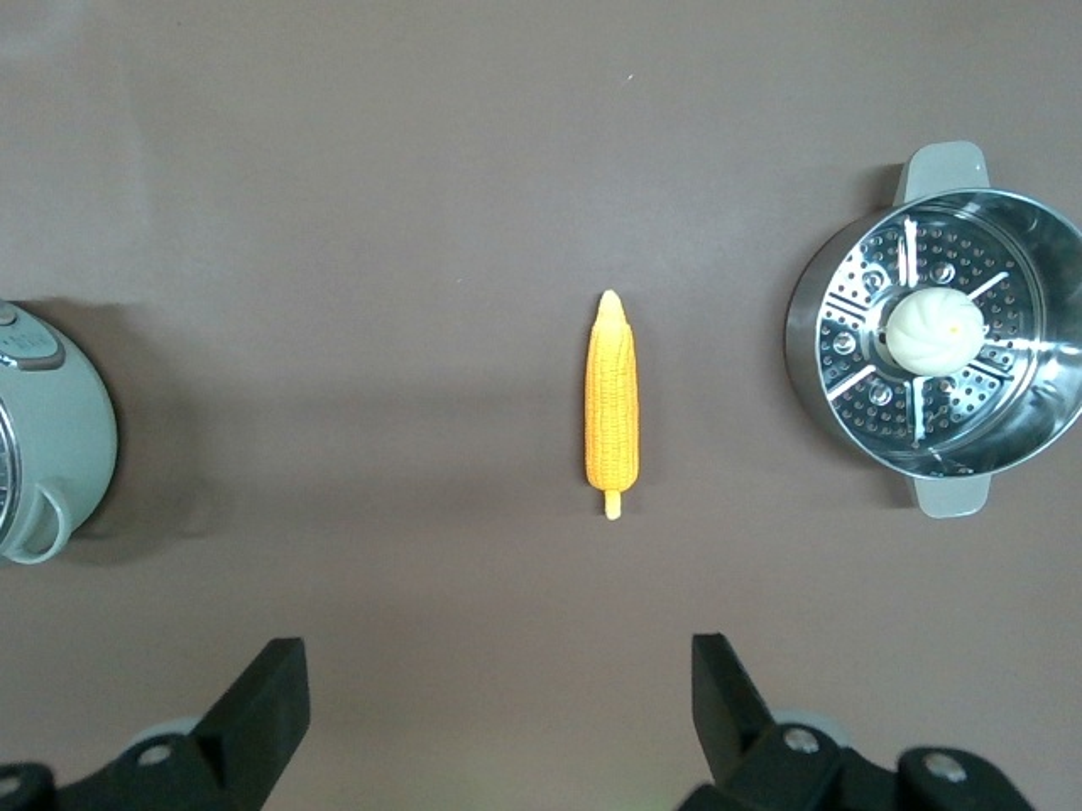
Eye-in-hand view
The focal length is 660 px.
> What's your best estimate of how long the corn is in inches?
8.4 inches
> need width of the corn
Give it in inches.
1.9 inches
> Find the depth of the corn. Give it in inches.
23.1 inches
